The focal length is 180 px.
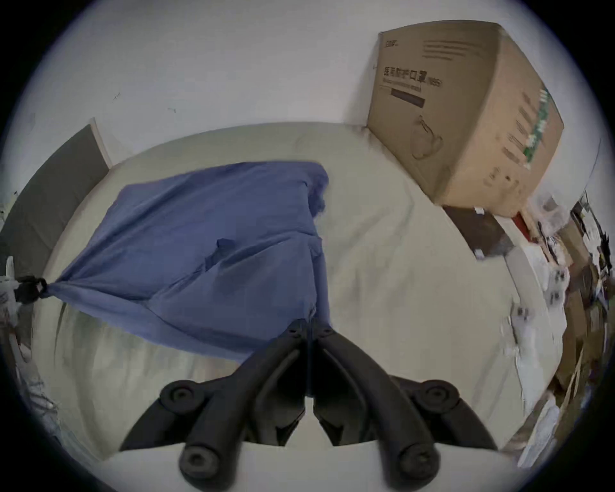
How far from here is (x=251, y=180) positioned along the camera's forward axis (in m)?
0.311

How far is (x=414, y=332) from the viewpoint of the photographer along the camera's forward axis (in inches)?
7.55

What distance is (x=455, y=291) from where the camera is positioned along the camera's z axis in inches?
8.89

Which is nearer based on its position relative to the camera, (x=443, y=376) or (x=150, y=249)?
(x=443, y=376)

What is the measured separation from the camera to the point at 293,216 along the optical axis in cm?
25.6

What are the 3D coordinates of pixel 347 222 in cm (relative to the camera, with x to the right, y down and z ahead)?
(6.7, -4.0, 30.3)

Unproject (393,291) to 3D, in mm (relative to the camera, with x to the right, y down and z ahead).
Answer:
(118, 62, 228)

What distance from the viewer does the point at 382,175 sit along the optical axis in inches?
16.36

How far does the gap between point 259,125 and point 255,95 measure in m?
0.143

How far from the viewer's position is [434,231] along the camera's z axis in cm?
30.5

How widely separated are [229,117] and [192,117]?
188 mm

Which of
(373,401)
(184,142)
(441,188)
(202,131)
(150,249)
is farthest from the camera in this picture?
(202,131)

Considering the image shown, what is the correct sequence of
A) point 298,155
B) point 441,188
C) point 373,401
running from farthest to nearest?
point 298,155 → point 441,188 → point 373,401

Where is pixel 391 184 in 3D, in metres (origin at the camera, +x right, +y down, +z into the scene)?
(0.200, -0.147, 0.390)

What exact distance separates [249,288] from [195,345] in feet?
0.305

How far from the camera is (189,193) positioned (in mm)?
288

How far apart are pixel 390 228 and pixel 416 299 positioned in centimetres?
13.4

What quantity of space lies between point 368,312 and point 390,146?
0.588 metres

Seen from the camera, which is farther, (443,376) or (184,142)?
(184,142)

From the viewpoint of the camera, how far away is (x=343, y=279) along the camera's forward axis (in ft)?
0.782

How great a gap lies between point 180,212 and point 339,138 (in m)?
0.543

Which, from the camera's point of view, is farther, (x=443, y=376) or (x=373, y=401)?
(x=443, y=376)

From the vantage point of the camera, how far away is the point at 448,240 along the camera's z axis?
292 mm
